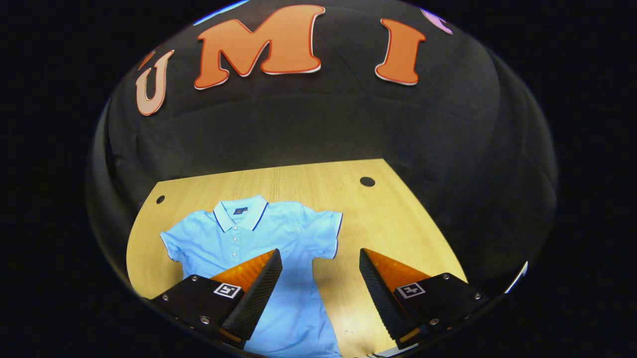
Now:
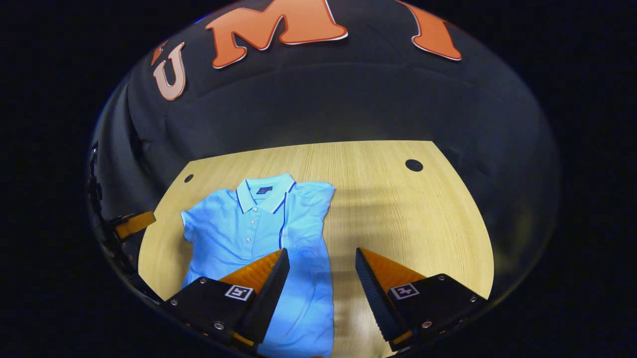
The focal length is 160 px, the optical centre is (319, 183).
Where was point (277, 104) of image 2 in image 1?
[249, 131]
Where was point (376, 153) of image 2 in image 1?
[335, 173]
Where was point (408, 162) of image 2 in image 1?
[362, 179]
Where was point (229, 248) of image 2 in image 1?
[217, 264]
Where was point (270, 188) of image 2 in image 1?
[246, 208]
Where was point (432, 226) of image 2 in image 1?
[389, 230]
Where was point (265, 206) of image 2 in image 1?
[244, 224]
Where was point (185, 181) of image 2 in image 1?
[157, 202]
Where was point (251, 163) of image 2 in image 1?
[222, 186]
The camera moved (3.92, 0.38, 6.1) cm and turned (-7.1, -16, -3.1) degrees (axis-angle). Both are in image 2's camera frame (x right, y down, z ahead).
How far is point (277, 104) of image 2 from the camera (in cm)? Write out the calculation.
Same point in image 1: (249, 131)
Lens distortion: too large to triangulate
Depth by eye ≈ 37.9 cm
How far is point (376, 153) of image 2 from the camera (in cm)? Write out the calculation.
Same point in image 1: (335, 173)
Lens distortion: too large to triangulate
Depth by eye ≈ 43.9 cm
